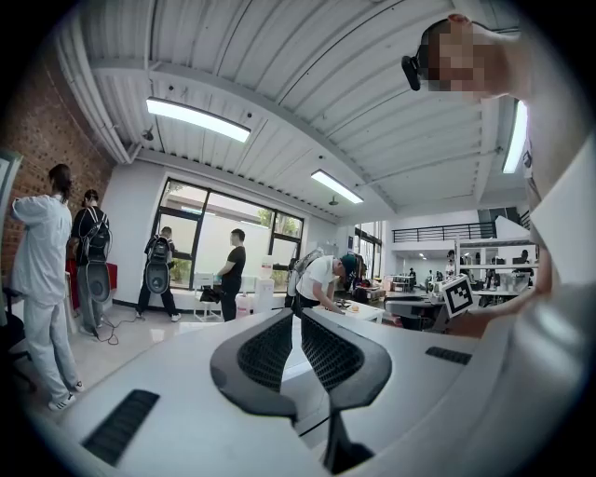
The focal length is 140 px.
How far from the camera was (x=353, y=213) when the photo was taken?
161.77 inches

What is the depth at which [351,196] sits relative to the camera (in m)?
2.341

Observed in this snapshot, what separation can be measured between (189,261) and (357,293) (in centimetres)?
443.6

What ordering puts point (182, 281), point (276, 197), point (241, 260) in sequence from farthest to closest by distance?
point (276, 197) → point (182, 281) → point (241, 260)

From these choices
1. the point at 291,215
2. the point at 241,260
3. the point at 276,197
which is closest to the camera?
the point at 241,260

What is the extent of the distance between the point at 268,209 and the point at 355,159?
8.003ft

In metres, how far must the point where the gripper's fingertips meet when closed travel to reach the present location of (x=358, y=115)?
1.935

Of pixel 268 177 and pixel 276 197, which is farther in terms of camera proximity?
pixel 276 197

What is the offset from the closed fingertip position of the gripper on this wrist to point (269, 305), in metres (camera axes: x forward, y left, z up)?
(2.724, 0.627, -1.321)

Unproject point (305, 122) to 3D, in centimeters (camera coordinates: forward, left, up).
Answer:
(140.0, -9.0, 143.7)

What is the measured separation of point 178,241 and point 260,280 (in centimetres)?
187.7

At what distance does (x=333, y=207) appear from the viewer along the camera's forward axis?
3.913 meters

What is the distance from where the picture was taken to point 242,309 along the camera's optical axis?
255.6 cm

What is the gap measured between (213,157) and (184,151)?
0.575m

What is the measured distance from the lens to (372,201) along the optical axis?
3.112 m

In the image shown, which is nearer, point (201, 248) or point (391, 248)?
point (201, 248)

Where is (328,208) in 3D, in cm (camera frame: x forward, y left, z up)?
(405.7, -88.4, 98.1)

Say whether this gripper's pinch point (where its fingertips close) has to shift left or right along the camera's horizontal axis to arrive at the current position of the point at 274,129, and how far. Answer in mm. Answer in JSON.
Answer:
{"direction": "left", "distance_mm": 327}

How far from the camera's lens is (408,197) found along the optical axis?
2581 millimetres

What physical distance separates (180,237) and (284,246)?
2541 millimetres

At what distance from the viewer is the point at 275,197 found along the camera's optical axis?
3.296 meters

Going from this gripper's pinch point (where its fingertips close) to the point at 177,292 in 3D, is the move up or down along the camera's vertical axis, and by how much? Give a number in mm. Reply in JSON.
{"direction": "down", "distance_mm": 926}

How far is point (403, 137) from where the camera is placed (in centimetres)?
128.2

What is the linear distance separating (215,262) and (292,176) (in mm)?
2441

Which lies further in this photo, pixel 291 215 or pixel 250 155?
pixel 291 215

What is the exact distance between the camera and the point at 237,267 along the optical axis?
1955 millimetres

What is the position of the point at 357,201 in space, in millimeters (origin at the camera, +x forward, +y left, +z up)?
(2510, -1117, 754)
